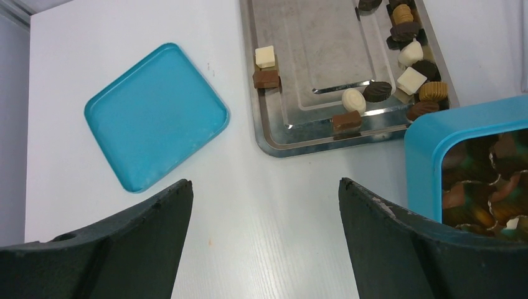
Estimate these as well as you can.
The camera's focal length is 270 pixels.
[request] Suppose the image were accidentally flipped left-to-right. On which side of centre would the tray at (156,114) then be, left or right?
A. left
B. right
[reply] B. right
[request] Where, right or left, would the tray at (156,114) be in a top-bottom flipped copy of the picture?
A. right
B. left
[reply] B. left
